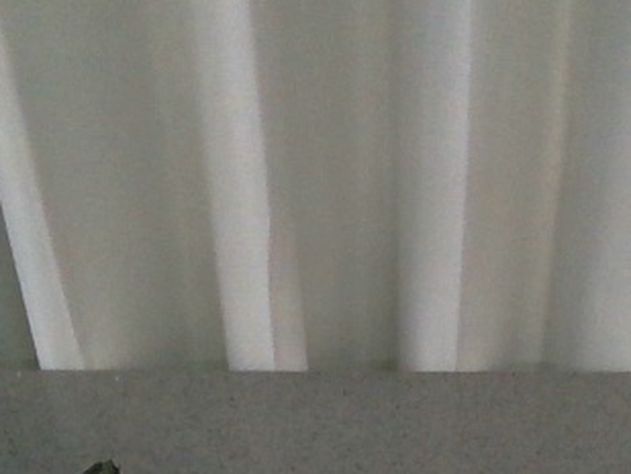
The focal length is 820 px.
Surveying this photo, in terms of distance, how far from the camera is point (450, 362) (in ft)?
2.134

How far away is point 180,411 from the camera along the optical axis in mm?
614

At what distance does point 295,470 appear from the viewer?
1.777 feet

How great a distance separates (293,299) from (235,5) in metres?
0.227

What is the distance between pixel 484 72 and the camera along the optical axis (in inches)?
21.45

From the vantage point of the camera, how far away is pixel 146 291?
26.86 inches

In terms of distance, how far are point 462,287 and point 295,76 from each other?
0.647 feet

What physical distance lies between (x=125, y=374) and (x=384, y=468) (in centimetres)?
24.2

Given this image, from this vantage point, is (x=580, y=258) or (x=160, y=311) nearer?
(x=580, y=258)

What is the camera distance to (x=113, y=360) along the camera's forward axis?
2.255 ft

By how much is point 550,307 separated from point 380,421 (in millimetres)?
194

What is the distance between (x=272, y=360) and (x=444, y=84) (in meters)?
0.259

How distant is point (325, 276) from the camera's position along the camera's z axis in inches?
26.06

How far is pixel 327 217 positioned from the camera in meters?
0.640

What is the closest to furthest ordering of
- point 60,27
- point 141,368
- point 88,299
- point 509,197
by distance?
point 60,27
point 509,197
point 88,299
point 141,368

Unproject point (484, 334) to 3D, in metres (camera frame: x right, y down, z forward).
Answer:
(0.138, 0.079, 0.651)

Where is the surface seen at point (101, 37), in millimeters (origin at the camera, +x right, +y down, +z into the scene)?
(-146, -136, 586)

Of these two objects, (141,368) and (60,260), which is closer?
(60,260)

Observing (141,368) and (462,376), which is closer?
(462,376)

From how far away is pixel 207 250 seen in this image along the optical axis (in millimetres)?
670

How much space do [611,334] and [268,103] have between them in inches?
13.07

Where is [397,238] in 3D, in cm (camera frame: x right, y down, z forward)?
(6.5, 0.2, 64.1)

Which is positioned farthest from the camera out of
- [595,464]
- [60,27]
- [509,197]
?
[509,197]
